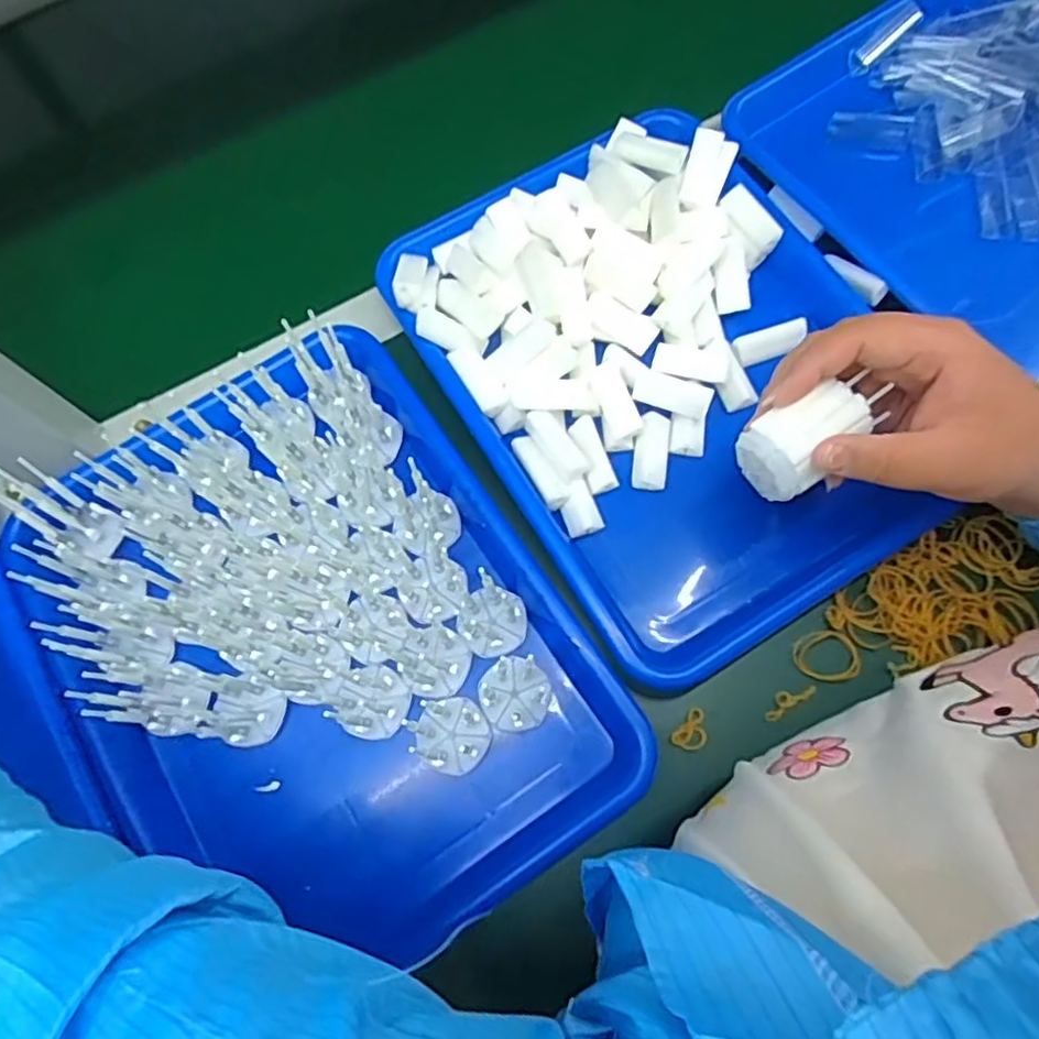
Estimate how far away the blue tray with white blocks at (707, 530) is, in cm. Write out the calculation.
Opposite edges: (536, 167), (818, 602)
Actual size ≈ 32.0 cm
Size in the image = √((818 − 536)² + (602 − 167)²) = 518 px
Focal length ≈ 710 px
Depth = focal length × actual size / size in the image = 710 × 32.0 / 518 = 43.9 cm
